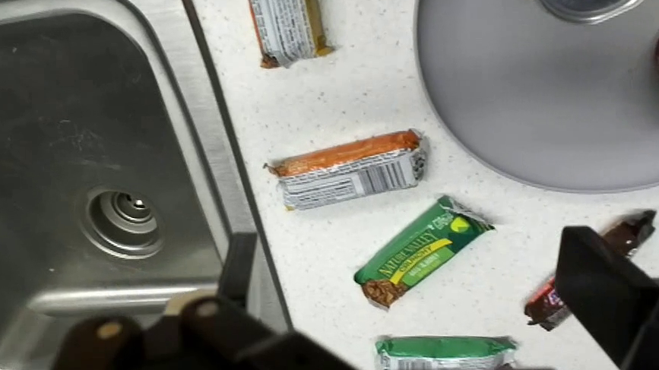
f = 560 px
**Question:** Pulling the green-and-silver bar @ (444, 354) to centre it in the picture: is the trailing edge its left or right side?
**Answer:** right

**Question:** If every pixel's y were replaced by height minus y, which side would the brown bar @ (630, 232) land on, left or right?
**Answer:** right

**Question:** Suppose a bug flipped the camera feed horizontally. Would the green granola bar @ (421, 252) then show up to the right or left of the brown bar @ (630, 232)?
**Answer:** right

**Question:** Sweeping your gaze up the frame from its lower edge, which would you notice first, the orange-and-silver bar @ (349, 171) or the brown bar @ (630, 232)?
**Answer:** the brown bar

**Question:** After turning the picture upside down, would the orange-and-silver bar @ (349, 171) end up nearer the bottom edge than the brown bar @ (630, 232)?
**Answer:** yes

